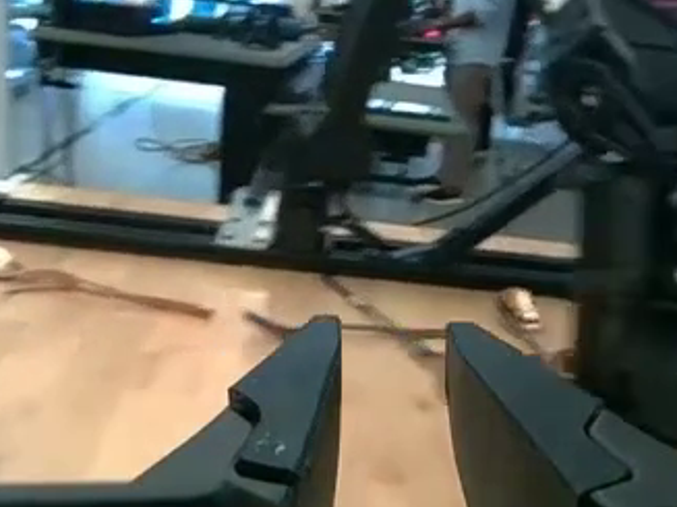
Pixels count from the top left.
Input: Compute the depth of point [7, 332] in camera coordinates.
Output: 516 millimeters
Input: the depth at point [352, 234]?
Output: 721 millimeters
Input: Range to point [197, 392]?
Output: 476 millimeters
Input: What is the true 3D distance from point [197, 392] to point [69, 301]?
Output: 171 millimeters
Input: Which is more close to camera, point [69, 301] or point [489, 346]?
Output: Point [489, 346]
Input: Tell me the distance from the camera to point [121, 278].
Output: 622 millimeters
